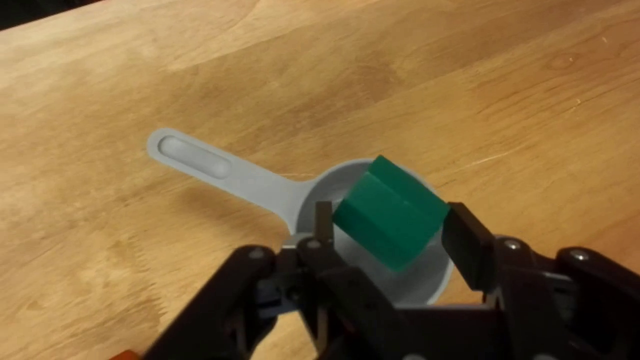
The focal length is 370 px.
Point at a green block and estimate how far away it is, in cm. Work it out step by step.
Position in the image: (390, 214)
Edge pixels: (354, 185), (427, 242)
Apparent span = √((427 − 354)² + (242 − 185)²) = 93 px
Physical span ≈ 3.9 cm
Depth = focal length × physical span ÷ apparent span = 370 × 3.9 ÷ 93 = 15.5 cm
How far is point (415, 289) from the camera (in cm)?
20.5
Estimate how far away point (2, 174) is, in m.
0.230
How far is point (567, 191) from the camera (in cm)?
27.3
